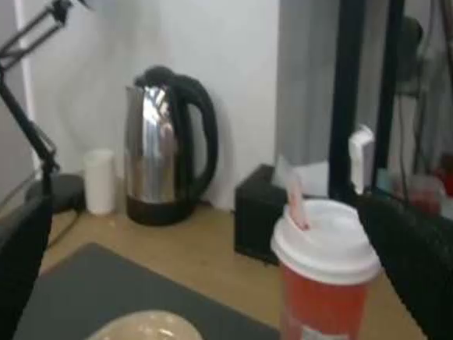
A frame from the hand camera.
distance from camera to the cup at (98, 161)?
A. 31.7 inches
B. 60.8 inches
A
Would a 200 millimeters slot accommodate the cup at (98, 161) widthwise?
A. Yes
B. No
A
